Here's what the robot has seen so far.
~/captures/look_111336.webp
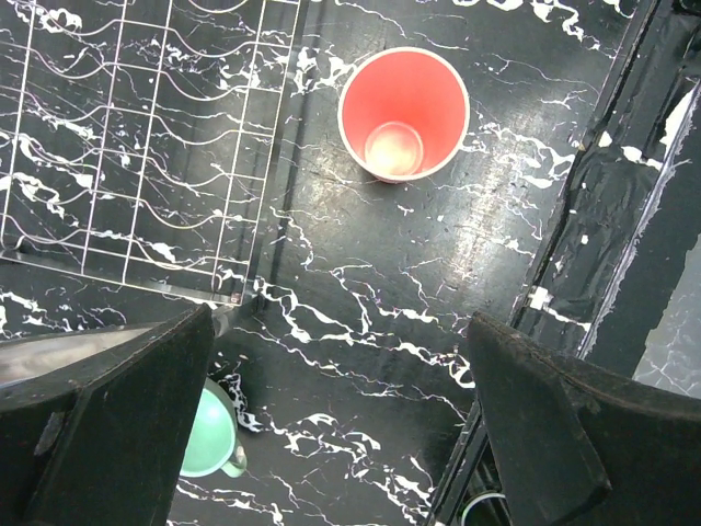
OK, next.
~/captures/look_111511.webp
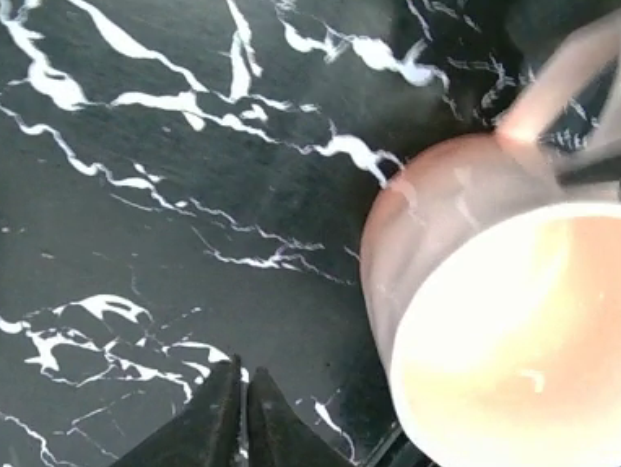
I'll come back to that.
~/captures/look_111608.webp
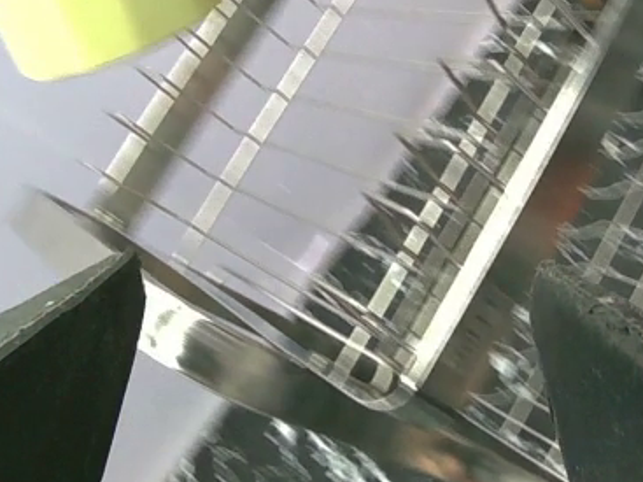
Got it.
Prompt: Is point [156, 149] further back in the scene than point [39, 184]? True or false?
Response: false

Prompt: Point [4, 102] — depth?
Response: 574 millimetres

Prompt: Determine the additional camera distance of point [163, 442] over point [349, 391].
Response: 558 millimetres

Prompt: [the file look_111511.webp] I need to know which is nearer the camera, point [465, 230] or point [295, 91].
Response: point [465, 230]

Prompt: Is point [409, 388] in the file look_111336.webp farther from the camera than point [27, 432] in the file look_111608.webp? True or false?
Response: true

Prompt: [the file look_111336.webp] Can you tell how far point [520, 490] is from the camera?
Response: 103 millimetres

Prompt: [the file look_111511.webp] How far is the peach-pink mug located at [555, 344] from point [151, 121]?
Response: 163 millimetres

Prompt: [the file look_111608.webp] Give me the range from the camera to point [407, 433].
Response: 230 millimetres

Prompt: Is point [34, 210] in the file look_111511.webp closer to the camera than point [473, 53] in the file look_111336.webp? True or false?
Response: true

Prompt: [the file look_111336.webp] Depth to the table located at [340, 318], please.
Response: 426 millimetres

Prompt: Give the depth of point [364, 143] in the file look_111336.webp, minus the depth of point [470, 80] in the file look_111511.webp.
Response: 161 millimetres

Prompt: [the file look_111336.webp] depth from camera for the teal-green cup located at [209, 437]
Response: 393 millimetres

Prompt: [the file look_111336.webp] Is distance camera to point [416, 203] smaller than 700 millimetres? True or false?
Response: true

